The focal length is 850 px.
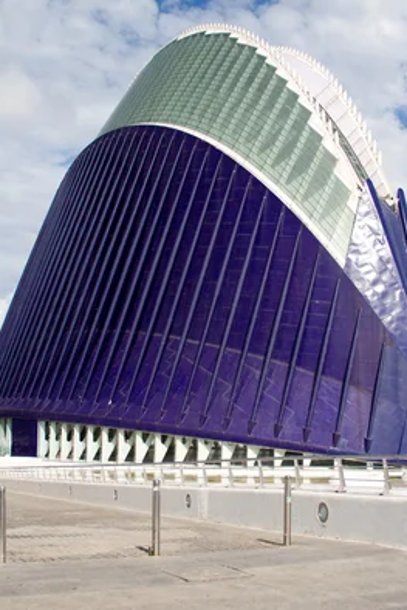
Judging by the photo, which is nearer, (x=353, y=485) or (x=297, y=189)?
(x=353, y=485)

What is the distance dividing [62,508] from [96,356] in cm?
1705

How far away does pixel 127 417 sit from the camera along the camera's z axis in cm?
3606

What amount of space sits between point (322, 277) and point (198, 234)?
7.14 metres

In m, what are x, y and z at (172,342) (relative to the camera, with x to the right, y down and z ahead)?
(-1.34, 1.64, 36.70)

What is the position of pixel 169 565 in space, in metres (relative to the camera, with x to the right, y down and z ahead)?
(-0.46, 3.54, 11.52)

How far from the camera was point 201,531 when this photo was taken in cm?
1619

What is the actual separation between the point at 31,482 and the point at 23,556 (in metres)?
22.5

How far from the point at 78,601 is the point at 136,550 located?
4456mm

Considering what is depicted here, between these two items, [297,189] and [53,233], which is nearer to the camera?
[297,189]

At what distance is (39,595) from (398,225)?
3099 cm

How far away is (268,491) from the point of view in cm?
1669

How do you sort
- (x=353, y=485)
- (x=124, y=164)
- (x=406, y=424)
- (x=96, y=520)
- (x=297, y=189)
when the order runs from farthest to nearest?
(x=124, y=164), (x=297, y=189), (x=406, y=424), (x=96, y=520), (x=353, y=485)

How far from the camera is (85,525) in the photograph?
1762cm

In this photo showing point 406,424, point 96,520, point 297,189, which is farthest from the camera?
point 297,189

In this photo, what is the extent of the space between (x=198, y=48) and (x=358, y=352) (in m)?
23.9

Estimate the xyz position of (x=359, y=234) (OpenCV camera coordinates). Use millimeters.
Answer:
(6552, -2954, 35354)

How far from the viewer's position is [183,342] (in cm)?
3622

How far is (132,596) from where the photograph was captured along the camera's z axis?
9316 millimetres

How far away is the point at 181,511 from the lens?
2039cm

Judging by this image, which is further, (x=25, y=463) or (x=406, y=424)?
(x=25, y=463)

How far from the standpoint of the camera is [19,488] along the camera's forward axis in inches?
1417

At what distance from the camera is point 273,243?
35999mm
